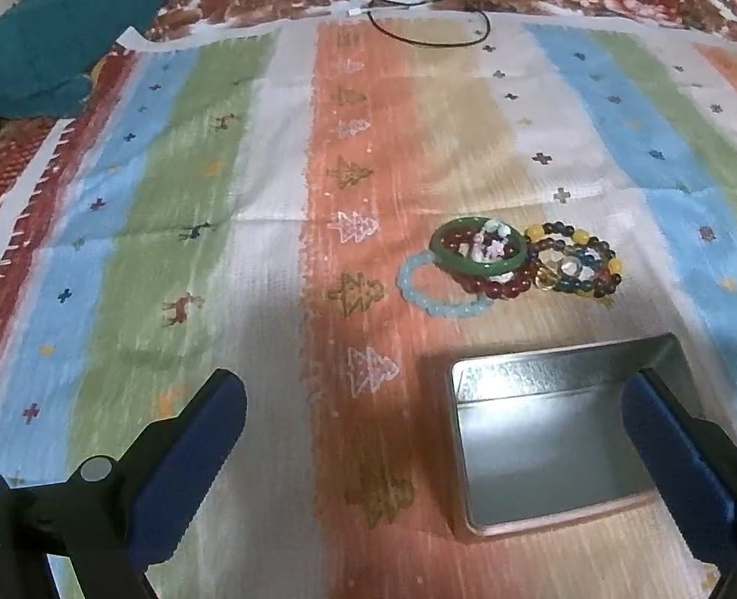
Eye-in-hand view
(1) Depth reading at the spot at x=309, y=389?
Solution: around 293 millimeters
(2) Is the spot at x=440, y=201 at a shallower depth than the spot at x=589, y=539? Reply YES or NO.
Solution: NO
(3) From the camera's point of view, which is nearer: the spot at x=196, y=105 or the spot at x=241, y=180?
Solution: the spot at x=241, y=180
